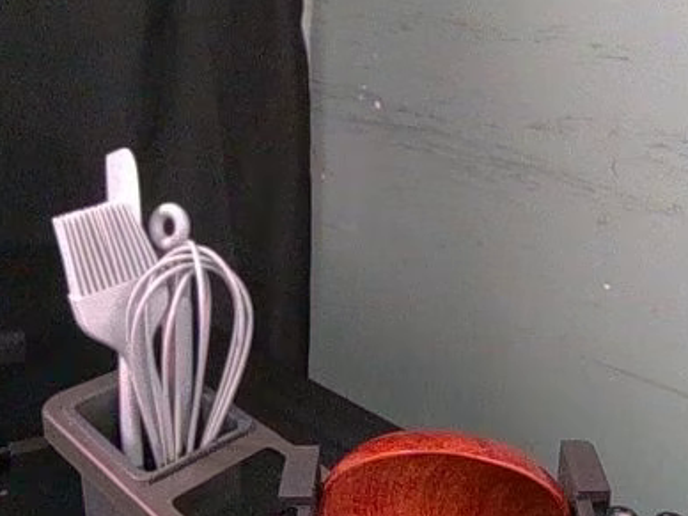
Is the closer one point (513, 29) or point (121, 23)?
point (513, 29)

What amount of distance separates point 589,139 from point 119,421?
54.7cm

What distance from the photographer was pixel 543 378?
0.81 m

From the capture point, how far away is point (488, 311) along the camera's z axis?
0.84 metres

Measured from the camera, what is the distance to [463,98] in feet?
2.55

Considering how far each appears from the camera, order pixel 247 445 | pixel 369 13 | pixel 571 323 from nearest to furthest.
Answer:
pixel 247 445 → pixel 571 323 → pixel 369 13

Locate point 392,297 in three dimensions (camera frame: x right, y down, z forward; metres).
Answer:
(0.066, 0.051, 0.934)

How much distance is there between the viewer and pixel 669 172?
2.131 feet

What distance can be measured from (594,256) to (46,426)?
0.58m

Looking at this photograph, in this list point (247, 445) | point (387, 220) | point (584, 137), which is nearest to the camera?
point (247, 445)

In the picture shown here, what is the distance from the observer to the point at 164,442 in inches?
11.37

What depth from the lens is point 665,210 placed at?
661 mm

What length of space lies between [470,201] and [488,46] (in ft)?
0.58

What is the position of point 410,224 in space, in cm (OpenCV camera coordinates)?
(8.5, -4.4, 88.0)

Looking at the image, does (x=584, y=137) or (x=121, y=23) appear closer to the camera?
(x=584, y=137)

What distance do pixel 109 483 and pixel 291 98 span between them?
0.69 m

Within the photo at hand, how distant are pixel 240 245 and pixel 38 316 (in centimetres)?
32.3

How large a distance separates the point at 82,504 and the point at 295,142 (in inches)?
21.98

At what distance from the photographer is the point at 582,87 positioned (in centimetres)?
68.1

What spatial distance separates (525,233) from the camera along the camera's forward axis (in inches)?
30.43

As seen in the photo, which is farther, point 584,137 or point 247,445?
point 584,137

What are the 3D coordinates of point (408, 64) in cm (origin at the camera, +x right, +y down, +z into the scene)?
(7.7, -23.0, 81.3)

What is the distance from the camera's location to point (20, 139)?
2.598 ft
